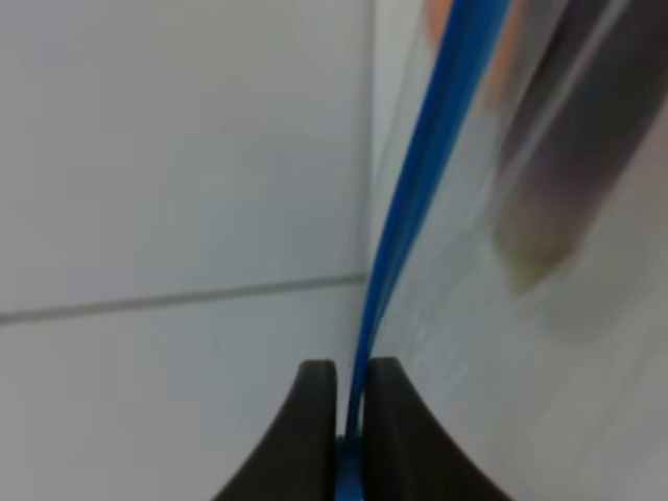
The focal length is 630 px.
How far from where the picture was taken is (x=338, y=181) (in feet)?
1.249

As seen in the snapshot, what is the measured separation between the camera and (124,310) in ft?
1.123

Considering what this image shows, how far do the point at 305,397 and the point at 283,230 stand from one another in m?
0.272

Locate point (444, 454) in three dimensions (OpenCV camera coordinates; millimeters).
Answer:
(14, 27, 87)

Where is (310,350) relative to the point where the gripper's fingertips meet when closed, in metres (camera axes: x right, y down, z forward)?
(-0.021, 0.028, 0.262)

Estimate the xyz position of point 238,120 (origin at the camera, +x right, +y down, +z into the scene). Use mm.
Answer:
(-57, -75, 356)

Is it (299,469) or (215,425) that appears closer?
(299,469)

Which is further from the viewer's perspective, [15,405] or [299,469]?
[15,405]

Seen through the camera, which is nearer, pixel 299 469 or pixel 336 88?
pixel 299 469

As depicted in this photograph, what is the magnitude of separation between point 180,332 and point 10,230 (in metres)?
0.100

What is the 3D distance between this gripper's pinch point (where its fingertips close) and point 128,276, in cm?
24.9

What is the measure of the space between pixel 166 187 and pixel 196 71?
6.5 centimetres

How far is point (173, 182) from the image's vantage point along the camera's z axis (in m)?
0.346

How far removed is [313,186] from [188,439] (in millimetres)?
163

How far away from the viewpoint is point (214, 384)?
0.365 metres

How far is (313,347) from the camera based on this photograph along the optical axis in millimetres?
386

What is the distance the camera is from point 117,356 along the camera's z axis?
0.343 m

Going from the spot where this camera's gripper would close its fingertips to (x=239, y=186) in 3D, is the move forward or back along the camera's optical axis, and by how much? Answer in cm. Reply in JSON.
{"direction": "forward", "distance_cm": 23.6}

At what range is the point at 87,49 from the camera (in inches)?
12.82

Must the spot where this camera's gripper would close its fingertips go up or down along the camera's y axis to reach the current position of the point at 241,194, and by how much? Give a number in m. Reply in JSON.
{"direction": "up", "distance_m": 0.064}

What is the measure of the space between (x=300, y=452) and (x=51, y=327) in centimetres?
28.2

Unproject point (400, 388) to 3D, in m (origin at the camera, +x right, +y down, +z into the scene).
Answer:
(0.010, 0.023, 0.107)

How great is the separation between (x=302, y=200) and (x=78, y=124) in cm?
12.5

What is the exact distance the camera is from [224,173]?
0.356 meters

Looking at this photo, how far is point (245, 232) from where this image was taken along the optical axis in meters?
0.363
